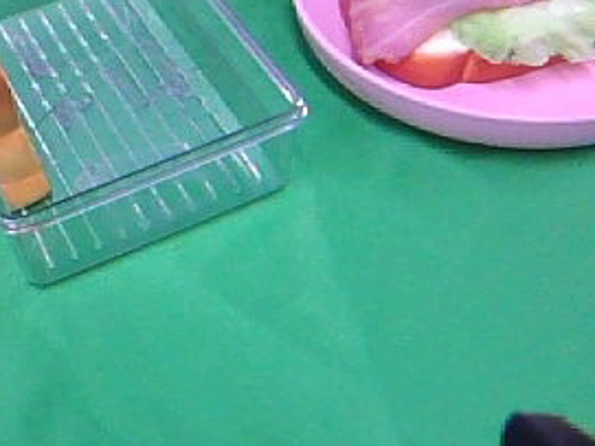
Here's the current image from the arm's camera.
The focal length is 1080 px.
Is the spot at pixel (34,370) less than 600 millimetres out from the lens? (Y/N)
Y.

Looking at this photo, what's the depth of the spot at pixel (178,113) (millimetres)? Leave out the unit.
501

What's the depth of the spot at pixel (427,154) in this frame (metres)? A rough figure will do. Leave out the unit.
0.49

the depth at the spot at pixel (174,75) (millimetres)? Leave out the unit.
518

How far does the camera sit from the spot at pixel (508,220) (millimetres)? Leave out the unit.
466

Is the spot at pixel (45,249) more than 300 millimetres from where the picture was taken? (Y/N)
Y.

